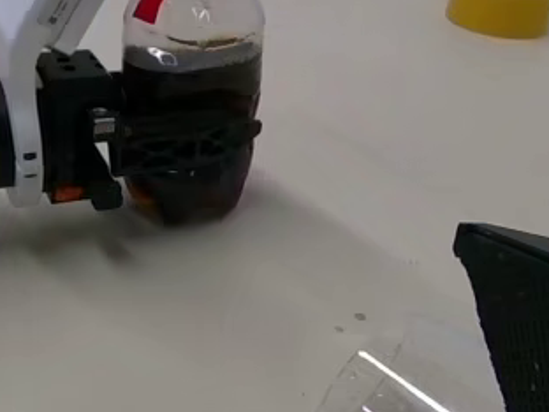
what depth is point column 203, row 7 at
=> 11.7 inches, roughly.
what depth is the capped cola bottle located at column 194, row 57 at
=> 11.7 inches, roughly.
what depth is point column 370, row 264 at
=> 13.5 inches, roughly.
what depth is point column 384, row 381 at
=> 11.1 inches, roughly.
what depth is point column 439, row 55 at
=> 23.2 inches, roughly.
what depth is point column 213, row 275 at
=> 12.6 inches, roughly.
